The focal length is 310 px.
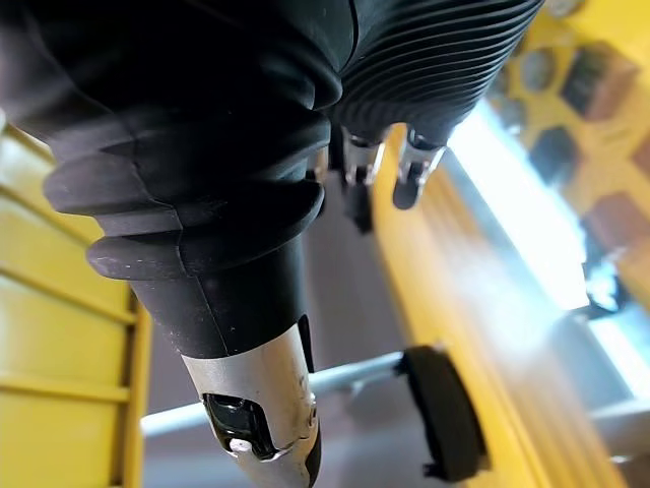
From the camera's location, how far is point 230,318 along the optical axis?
71 millimetres

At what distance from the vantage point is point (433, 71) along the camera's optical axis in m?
0.094

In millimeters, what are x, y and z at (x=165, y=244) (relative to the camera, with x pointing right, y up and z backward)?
(-29, 2, -59)

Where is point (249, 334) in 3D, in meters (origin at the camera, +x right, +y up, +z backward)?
(-0.016, -0.019, -0.074)

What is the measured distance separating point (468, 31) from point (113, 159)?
0.089m

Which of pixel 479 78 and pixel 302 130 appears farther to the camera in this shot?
pixel 479 78

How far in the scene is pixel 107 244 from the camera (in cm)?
6.3

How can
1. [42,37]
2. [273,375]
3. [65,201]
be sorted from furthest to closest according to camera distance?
1. [273,375]
2. [65,201]
3. [42,37]

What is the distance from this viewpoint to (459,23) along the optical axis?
0.255 ft

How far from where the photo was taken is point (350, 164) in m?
0.179

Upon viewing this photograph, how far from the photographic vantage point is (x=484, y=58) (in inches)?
3.56

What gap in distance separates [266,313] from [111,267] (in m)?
0.034

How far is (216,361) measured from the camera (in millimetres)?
76

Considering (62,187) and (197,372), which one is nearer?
(62,187)

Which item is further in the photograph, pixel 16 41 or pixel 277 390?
pixel 277 390

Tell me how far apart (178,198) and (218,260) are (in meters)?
0.013

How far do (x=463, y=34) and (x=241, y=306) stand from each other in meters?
0.090

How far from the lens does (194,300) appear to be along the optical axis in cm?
6.8

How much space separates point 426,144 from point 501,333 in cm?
25.3

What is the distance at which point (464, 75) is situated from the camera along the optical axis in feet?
0.318

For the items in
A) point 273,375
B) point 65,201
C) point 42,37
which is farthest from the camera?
point 273,375

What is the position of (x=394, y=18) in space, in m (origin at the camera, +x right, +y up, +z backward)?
(0.018, 0.055, -0.072)

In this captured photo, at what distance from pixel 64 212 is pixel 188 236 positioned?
0.090 feet
